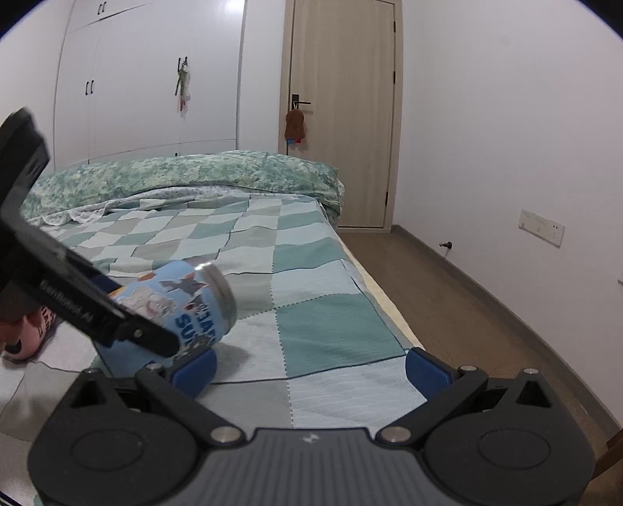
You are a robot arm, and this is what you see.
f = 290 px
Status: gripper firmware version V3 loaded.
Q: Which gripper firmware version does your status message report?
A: Version V3
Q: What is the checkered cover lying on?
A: The bed
Q: depth of the spot at [437, 241]
Answer in a sentence.
A: The spot at [437, 241] sits about 1.71m away.
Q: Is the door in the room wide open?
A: No, the door is closed.
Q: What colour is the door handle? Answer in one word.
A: Black
